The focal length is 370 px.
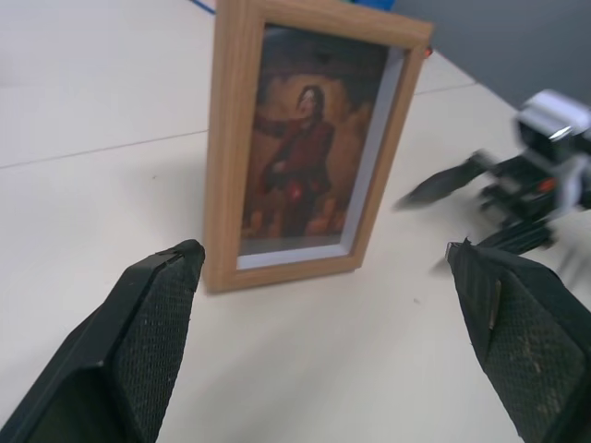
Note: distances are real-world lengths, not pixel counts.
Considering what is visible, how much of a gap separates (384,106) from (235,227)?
11.5cm

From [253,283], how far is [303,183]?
71mm

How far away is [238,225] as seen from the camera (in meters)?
0.212

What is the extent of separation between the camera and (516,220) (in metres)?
0.310

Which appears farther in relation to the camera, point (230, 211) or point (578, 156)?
point (578, 156)

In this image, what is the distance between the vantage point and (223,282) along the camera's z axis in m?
0.217

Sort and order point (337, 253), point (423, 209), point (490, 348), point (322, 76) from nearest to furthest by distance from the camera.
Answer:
point (490, 348) → point (322, 76) → point (337, 253) → point (423, 209)

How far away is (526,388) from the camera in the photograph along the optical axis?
68 millimetres

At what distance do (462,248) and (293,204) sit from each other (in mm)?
141

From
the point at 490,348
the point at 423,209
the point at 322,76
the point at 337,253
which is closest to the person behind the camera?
the point at 490,348

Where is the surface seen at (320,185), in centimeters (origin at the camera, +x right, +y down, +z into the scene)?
(1.6, -2.4, 23.1)

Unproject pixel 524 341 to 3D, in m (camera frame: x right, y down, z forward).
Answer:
(0.044, 0.023, 0.069)

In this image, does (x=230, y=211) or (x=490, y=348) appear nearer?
(x=490, y=348)

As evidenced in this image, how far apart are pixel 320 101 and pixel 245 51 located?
0.175ft

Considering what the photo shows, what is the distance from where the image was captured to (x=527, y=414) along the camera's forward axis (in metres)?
0.068

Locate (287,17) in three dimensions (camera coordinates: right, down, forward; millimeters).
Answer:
(-4, -94, 164)

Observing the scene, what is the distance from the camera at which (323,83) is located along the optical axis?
0.197m

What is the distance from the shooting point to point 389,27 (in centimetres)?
19.0

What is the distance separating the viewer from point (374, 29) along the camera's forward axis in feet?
0.612

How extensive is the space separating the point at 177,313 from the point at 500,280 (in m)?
0.072

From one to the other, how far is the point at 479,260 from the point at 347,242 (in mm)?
173

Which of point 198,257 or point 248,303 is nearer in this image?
point 198,257

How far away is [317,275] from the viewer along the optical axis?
0.253 meters
